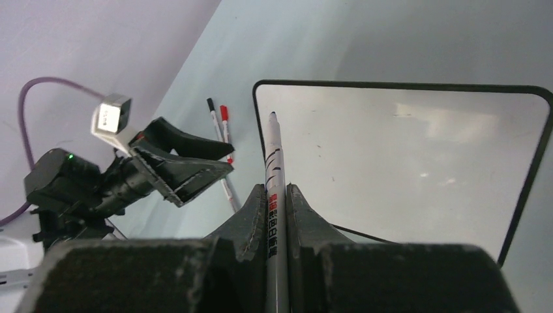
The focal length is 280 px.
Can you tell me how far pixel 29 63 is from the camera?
560mm

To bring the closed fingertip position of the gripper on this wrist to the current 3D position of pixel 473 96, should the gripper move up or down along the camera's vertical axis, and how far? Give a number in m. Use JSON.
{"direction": "up", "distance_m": 0.069}

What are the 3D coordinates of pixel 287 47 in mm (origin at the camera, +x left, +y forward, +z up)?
(-19, 599, 235)

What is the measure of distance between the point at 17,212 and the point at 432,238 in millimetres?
529

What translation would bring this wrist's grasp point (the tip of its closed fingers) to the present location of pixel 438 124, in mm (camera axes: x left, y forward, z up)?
(-150, 111, 48)

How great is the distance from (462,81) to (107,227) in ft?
1.837

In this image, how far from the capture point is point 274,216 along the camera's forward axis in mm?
101

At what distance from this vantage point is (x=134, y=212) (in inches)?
25.16

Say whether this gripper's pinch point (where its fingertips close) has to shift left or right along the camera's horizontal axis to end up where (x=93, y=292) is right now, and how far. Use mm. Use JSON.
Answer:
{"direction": "left", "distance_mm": 20}

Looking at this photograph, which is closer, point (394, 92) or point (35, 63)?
point (394, 92)

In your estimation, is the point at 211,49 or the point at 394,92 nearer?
the point at 394,92

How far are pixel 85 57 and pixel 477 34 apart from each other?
0.770 meters

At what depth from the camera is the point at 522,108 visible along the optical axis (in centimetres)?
22.2

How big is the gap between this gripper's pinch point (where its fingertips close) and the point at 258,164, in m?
0.381

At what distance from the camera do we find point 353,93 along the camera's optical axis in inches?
11.56

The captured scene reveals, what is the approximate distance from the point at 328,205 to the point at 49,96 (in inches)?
25.13

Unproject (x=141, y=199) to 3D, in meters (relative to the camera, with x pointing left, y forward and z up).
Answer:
(0.318, 0.644, -0.097)

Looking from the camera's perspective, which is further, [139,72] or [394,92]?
[139,72]

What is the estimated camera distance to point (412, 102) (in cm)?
26.5

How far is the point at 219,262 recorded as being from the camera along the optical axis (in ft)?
0.107

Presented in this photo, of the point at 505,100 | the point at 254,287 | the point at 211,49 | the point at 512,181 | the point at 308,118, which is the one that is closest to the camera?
the point at 254,287

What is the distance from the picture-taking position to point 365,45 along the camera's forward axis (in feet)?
1.681

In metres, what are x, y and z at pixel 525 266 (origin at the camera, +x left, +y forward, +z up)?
(-0.278, 0.313, -0.122)

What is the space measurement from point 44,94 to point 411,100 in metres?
0.715

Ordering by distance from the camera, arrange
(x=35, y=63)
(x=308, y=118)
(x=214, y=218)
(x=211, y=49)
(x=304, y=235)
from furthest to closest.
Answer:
1. (x=211, y=49)
2. (x=35, y=63)
3. (x=214, y=218)
4. (x=308, y=118)
5. (x=304, y=235)

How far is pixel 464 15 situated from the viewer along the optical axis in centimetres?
44.5

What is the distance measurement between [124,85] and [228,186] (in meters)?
0.420
